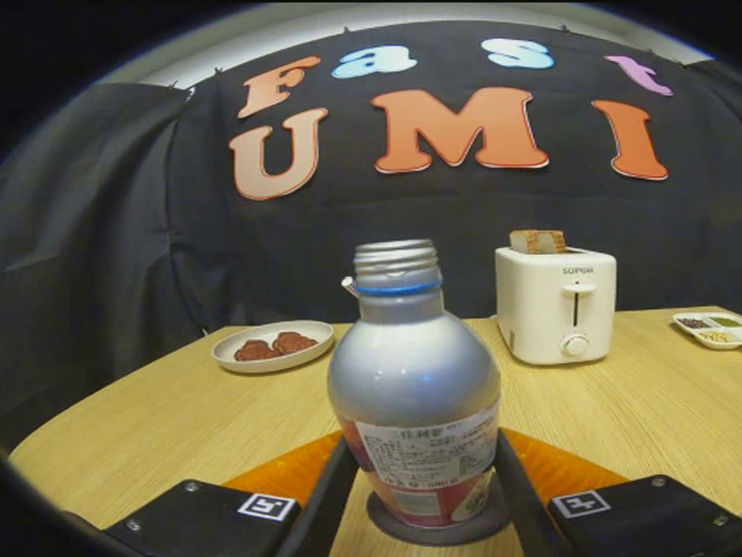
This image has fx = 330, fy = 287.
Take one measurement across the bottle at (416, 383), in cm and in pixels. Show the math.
True span ≈ 6.1 cm
Opposite edges: (328, 383), (499, 383)
Apparent span = 499 - 328 = 171 px
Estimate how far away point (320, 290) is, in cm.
88.8
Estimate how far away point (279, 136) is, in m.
0.751
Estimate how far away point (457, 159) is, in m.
0.654
